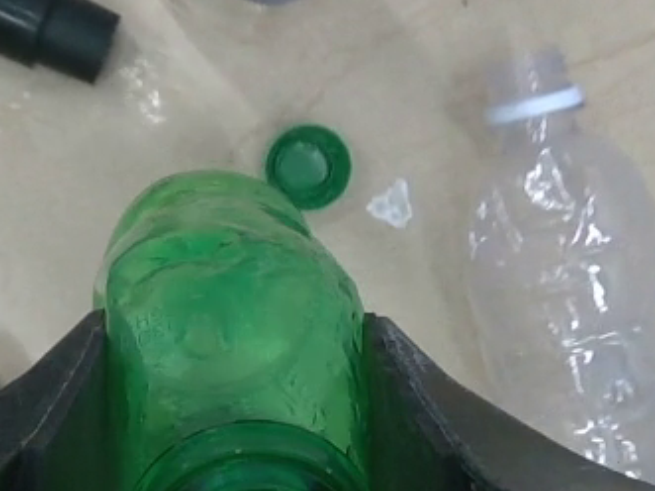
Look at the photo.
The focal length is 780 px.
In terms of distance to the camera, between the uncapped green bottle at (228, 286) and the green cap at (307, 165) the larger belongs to the green cap.
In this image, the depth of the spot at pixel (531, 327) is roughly 244 millimetres.
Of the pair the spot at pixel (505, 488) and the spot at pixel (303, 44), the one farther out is the spot at pixel (303, 44).
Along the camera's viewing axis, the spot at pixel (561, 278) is 244 millimetres out.
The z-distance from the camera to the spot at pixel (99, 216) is 269 millimetres.
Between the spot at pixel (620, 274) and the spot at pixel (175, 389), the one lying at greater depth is the spot at pixel (620, 274).
